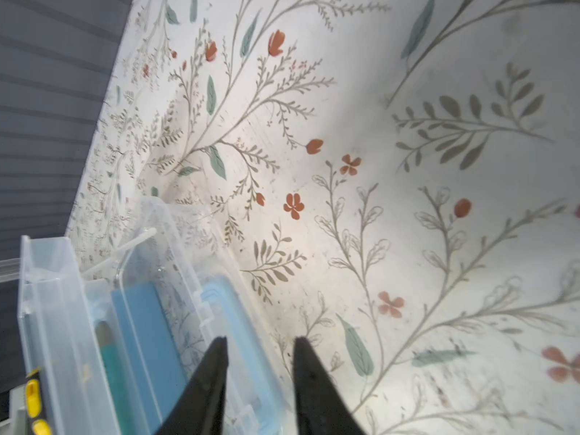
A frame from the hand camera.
i need the depth for the spot at <236, 290> Roughly 215 mm from the viewpoint.
What's the camera depth reading for the spot at <550, 231>? Looks like 107 mm.
How far do you reckon the spot at <529, 255> is from the spot at <237, 19>? About 221 mm, straight-line.
is the spot at <237, 19> nearer to camera compared to the spot at <529, 255>
(Y/N) N
Now find how far the spot at <465, 408> is from the spot at <31, 166>. The distance is about 702 mm.
Between the spot at <31, 166> and the spot at <3, 237>, which is further from where the shot was taken? The more distant is the spot at <3, 237>.
How distant is the spot at <550, 231> from the spot at <236, 290>? 192 mm or so.
Depth of the spot at <465, 408> from the viewer? The camera is 128 mm from the spot at <465, 408>.
